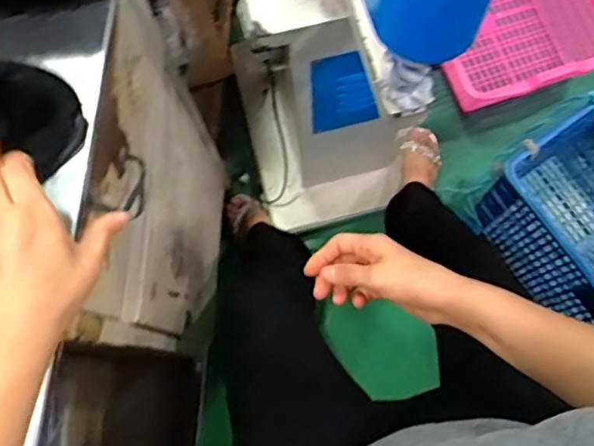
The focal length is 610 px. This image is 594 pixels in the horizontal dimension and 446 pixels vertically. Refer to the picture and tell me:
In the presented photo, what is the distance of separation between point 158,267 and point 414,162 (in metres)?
0.646

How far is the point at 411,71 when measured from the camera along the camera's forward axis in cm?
53.3

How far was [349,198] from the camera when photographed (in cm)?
125.1

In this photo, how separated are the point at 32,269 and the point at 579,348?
0.397 metres

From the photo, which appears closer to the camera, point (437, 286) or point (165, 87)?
point (437, 286)

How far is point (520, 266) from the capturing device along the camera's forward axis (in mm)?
1161

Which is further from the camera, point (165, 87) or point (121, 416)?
point (121, 416)

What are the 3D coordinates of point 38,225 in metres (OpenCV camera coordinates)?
(-0.167, 0.000, 0.409)

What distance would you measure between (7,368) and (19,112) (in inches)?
8.51

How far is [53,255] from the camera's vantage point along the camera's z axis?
0.407 meters

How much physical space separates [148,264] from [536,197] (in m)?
0.893

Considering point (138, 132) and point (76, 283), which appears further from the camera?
point (138, 132)

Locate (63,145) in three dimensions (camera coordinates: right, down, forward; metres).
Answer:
(-0.190, -0.066, 0.509)

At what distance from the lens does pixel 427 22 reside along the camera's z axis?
1.477 feet

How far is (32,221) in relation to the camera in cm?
40.8

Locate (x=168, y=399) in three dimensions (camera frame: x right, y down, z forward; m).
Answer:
(-0.225, 0.309, 1.116)

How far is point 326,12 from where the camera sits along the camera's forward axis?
0.669 m

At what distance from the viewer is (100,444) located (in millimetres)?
1050

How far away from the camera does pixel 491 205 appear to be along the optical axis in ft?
3.782

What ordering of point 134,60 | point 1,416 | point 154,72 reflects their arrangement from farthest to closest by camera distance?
point 154,72
point 134,60
point 1,416

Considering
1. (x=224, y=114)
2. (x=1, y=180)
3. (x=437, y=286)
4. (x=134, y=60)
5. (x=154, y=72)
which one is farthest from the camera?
(x=224, y=114)

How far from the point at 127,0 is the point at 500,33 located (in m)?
0.958

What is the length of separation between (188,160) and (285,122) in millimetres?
362
